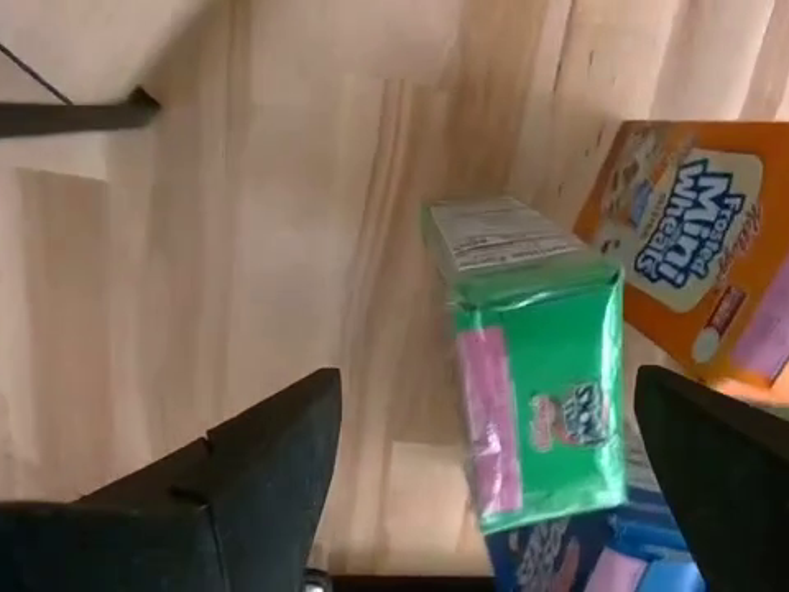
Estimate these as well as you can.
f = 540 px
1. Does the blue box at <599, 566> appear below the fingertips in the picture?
Yes.
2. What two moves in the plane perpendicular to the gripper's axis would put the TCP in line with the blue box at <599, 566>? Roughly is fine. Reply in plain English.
You point straight at the blue box at <599, 566> after moving 0.03 meters to the right and 0.07 meters down.
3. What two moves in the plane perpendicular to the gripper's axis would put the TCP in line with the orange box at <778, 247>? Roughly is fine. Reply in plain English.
You point straight at the orange box at <778, 247> after moving 0.08 meters to the right and 0.02 meters up.
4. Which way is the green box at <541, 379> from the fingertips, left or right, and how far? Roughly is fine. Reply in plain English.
Laterally, the green box at <541, 379> lies away from the gripper tips by 0.01 meters to the right.
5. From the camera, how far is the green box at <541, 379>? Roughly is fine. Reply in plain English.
In this image, the depth of the green box at <541, 379> is roughly 0.12 meters.
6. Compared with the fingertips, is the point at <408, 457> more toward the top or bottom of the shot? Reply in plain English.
The point at <408, 457> is closer to the bottom edge than the fingertips.
